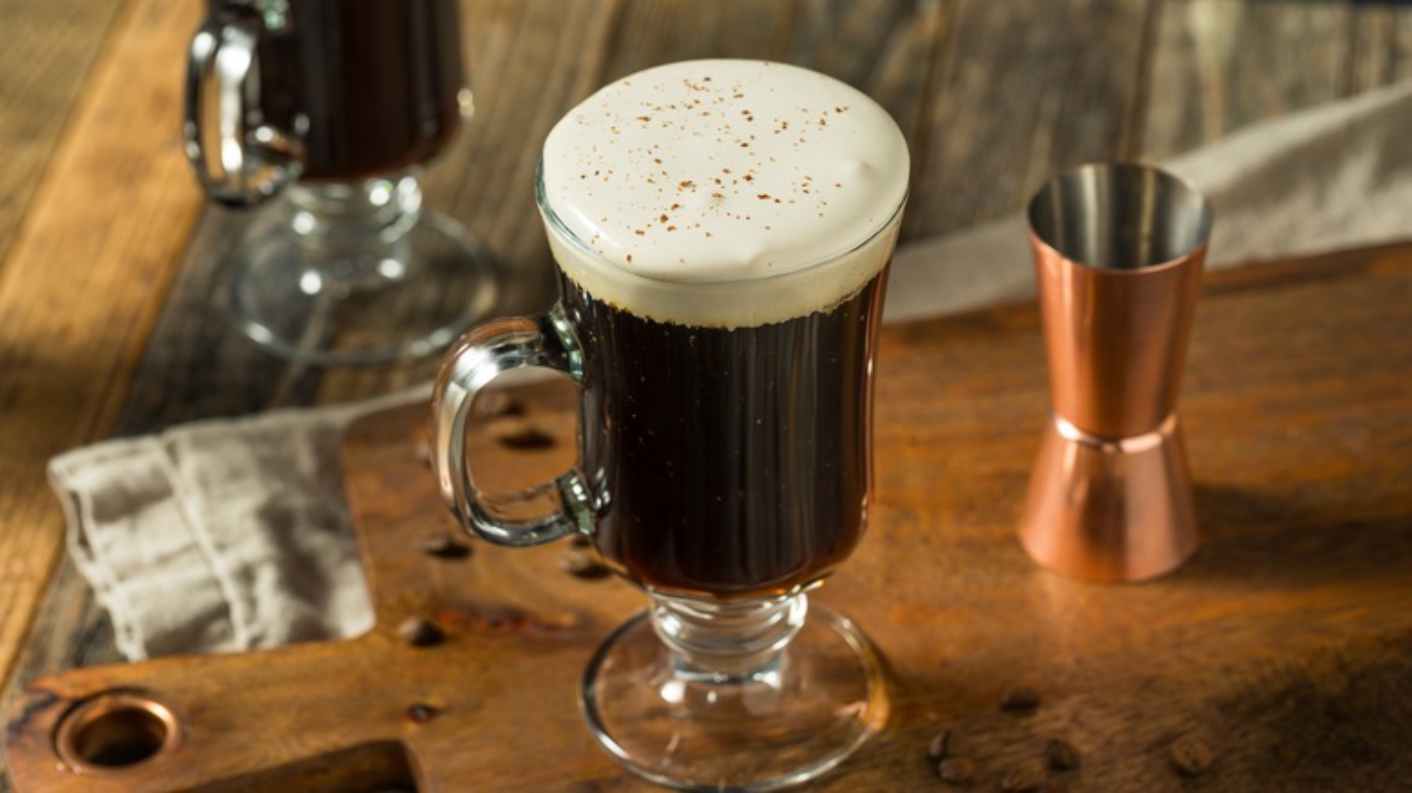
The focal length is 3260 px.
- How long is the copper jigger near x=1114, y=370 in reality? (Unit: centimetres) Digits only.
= 10.3
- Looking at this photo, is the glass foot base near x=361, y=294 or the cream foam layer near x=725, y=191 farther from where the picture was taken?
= glass foot base
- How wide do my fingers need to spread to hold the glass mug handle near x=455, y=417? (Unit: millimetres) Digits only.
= 36
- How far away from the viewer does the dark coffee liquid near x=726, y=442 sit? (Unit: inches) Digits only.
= 28.0
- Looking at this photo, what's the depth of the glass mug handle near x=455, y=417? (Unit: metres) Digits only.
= 0.727
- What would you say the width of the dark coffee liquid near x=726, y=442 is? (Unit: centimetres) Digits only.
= 6.3
